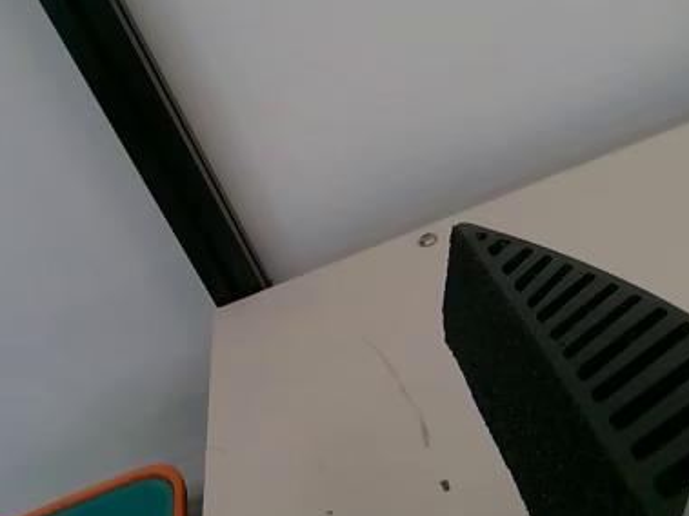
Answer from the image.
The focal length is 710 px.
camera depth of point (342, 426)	40.4 cm
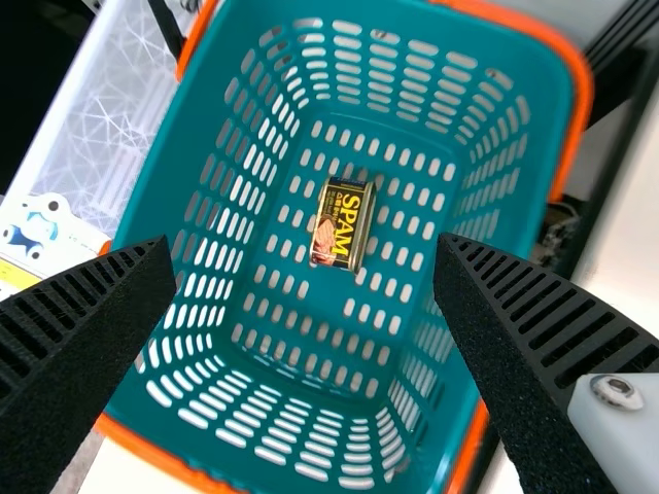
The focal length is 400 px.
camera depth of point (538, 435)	7.4 cm
